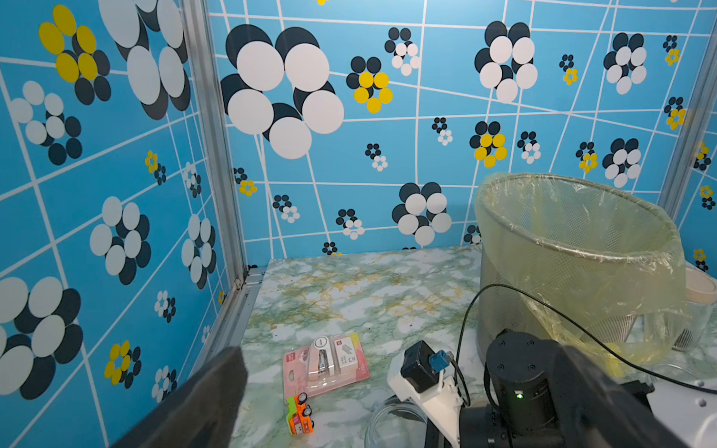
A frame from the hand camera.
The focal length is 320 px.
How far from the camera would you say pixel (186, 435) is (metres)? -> 0.081 metres
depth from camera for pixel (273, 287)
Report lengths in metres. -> 0.775 metres
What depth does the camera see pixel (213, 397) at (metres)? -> 0.090 metres
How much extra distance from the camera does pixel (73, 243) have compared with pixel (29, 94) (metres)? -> 0.060 metres
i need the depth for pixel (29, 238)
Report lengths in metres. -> 0.340 metres
